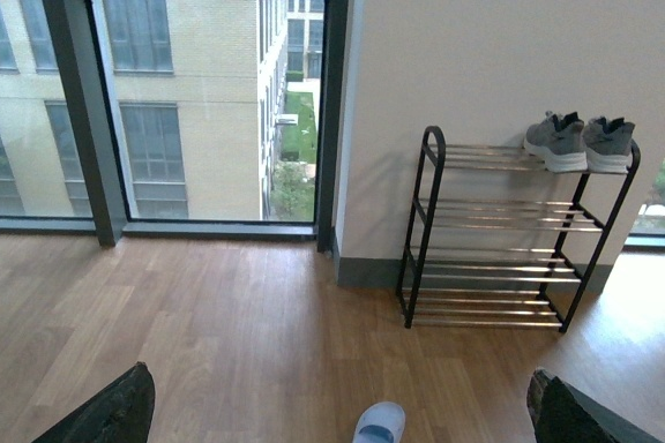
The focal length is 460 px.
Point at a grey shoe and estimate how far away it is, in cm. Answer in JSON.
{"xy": [553, 139], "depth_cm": 100.9}
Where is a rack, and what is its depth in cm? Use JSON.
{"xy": [488, 300], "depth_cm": 135.3}
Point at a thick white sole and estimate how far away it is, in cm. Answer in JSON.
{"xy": [602, 164], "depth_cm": 100.6}
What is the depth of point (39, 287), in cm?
142.2
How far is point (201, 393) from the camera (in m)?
1.039
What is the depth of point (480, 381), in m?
1.072
